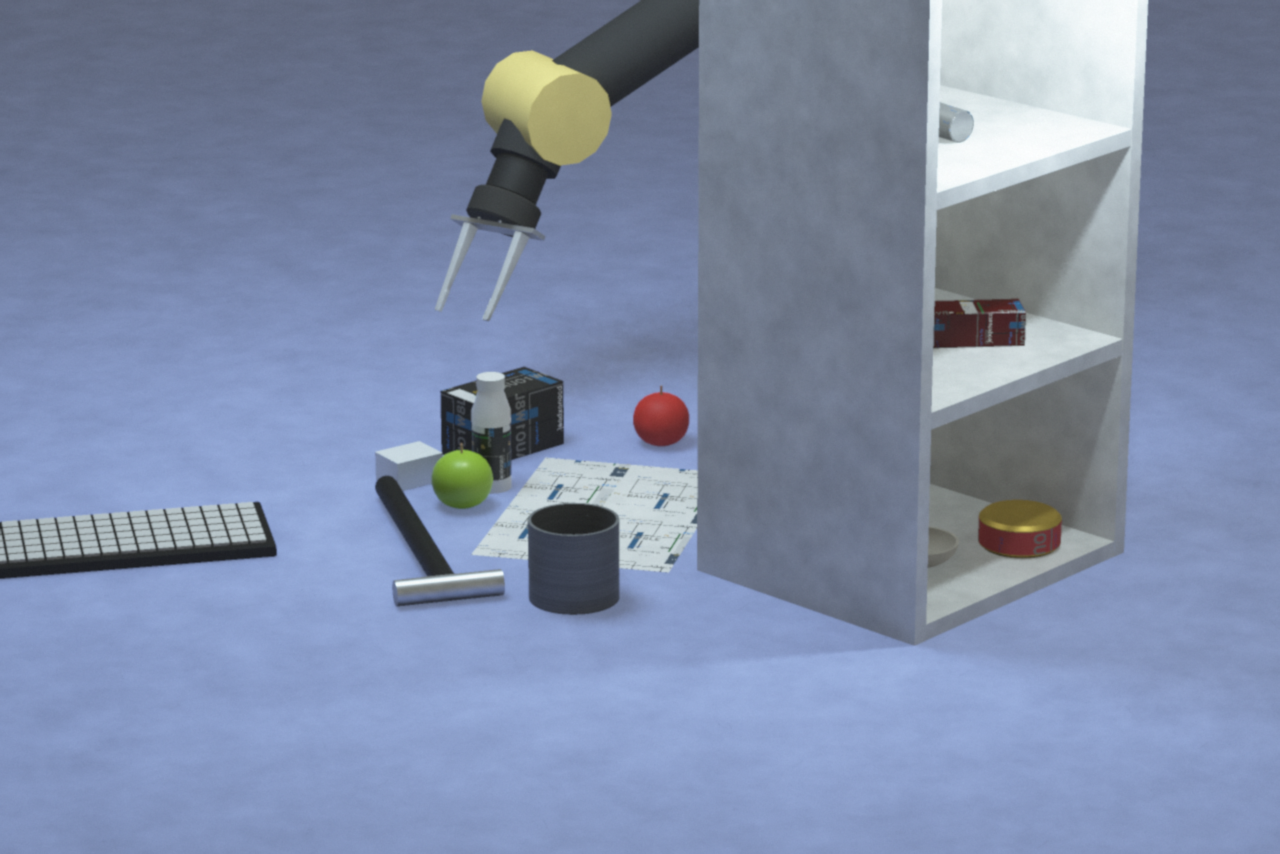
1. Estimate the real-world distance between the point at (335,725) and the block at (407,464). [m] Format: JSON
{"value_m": 0.62}
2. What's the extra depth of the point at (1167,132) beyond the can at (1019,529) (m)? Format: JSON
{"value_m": 1.58}
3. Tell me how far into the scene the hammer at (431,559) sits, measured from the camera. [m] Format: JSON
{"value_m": 4.05}
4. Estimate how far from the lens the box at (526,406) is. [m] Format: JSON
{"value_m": 4.39}
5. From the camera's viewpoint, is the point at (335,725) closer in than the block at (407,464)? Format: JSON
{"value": true}
